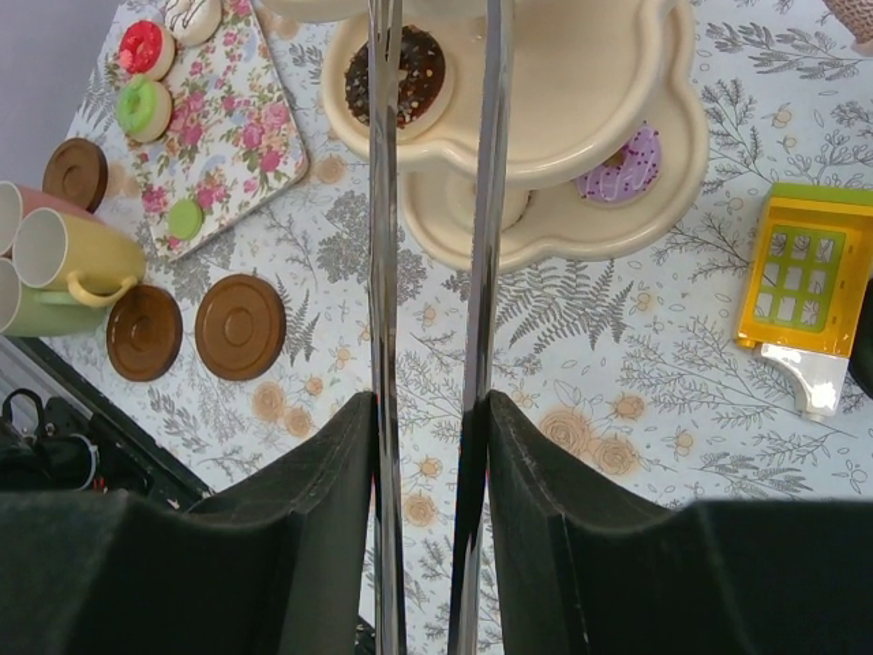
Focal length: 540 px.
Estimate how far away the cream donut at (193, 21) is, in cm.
59.9
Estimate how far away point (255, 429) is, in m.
0.539
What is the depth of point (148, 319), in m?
0.599
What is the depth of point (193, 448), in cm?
56.8
